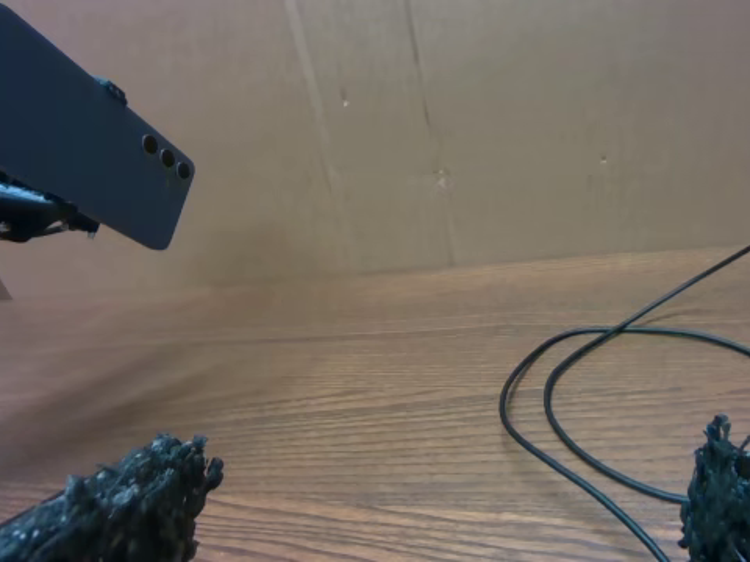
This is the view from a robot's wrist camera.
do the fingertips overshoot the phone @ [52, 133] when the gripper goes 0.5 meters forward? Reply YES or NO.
YES
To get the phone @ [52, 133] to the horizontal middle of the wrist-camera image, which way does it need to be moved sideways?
right
